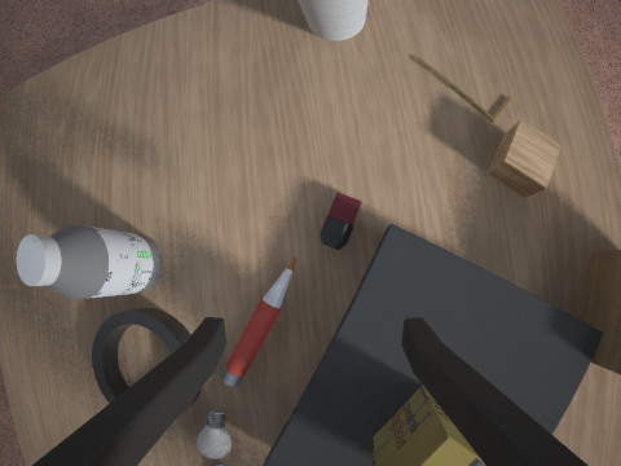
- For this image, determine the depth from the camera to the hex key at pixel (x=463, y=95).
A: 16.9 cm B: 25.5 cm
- B
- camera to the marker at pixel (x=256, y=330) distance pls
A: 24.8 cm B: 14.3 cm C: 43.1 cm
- A
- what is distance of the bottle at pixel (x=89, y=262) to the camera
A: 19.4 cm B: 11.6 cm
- A
